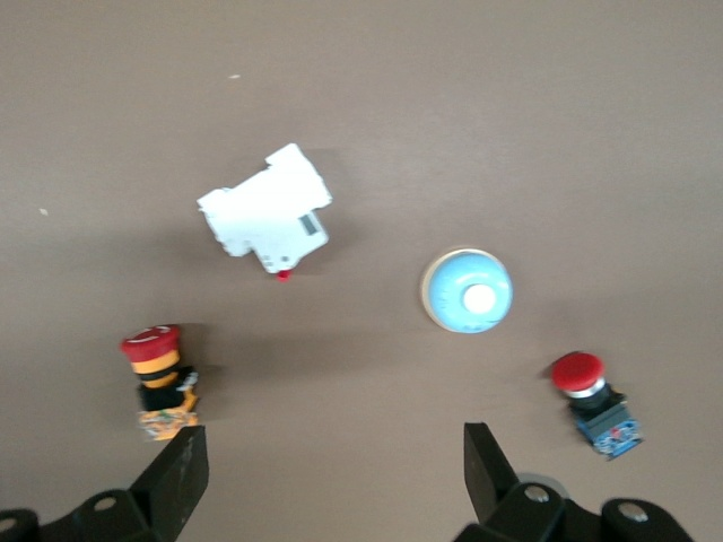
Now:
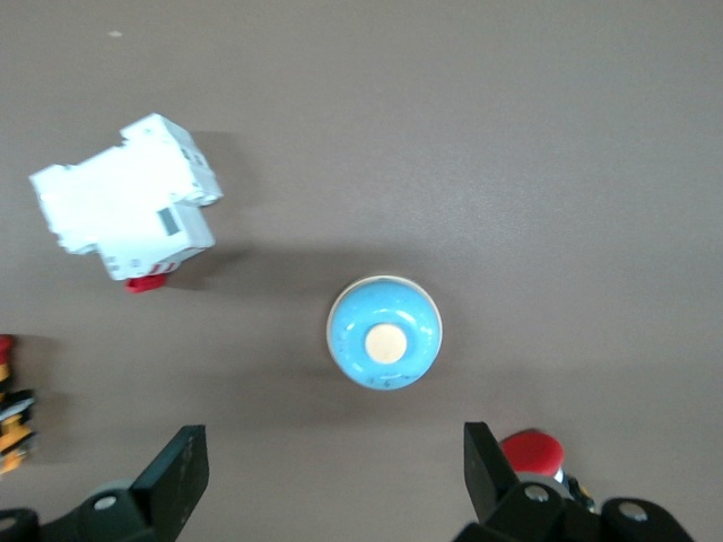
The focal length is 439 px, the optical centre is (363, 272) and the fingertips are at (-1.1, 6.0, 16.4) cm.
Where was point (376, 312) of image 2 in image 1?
[466, 277]
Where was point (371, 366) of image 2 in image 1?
[467, 316]
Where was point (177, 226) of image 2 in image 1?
[315, 228]
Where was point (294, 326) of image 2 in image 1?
[395, 293]
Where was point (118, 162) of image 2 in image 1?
[265, 182]
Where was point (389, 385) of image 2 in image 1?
[479, 329]
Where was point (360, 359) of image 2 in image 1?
[460, 313]
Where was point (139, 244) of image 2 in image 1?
[287, 244]
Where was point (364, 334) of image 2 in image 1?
[461, 295]
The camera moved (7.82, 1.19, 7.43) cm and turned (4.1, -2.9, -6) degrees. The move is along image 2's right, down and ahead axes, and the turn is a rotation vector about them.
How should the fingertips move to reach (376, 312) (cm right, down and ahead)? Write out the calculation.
In image 1: (466, 277)
Lens distortion: small
Corrected for the turn = (466, 277) rotated by (-4.1, 2.9, 6) degrees = (487, 321)
Disparity in x = 487 - 376 = 111 px
Pixels from centre = 487 - 363 = 124 px
Depth = (focal length * move right - pixels from centre * move ahead) / disparity = (439 * 7.82 - 124 * 7.43) / 111 = (3432.98 - 921.32) / 111 = 2511.66 / 111 = 22.6 cm
Right of the camera = (x - centre x) * depth / focal length = (376 - 363) * 22.6 / 439 = 0.7 cm
Down from the camera = (y - centre y) * depth / focal length = (312 - 272) * 22.6 / 439 = 2.1 cm
From the fingertips = (right, down, depth) - fingertips = (0.7, 2.1, 22.6) - (-1.1, 6.0, 16.4) = (1.8, -3.9, 6.2) cm
Between the fingers? no
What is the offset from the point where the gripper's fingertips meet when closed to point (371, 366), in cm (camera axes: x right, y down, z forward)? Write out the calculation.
In image 1: (467, 316)
Lens distortion: small
Corrected for the turn = (467, 316) rotated by (-4.1, 2.9, 6) degrees = (485, 361)
Disparity in x = 485 - 371 = 114 px
Pixels from centre = 485 - 363 = 122 px
Depth = (focal length * move right - pixels from centre * move ahead) / disparity = (439 * 7.82 - 122 * 7.43) / 114 = (3432.98 - 906.46) / 114 = 2526.52 / 114 = 22.2 cm
Right of the camera = (x - centre x) * depth / focal length = (371 - 363) * 22.2 / 439 = 0.4 cm
Down from the camera = (y - centre y) * depth / focal length = (366 - 272) * 22.2 / 439 = 4.8 cm
From the fingertips = (right, down, depth) - fingertips = (0.4, 4.8, 22.2) - (-1.1, 6.0, 16.4) = (1.5, -1.2, 5.8) cm
Between the fingers? no
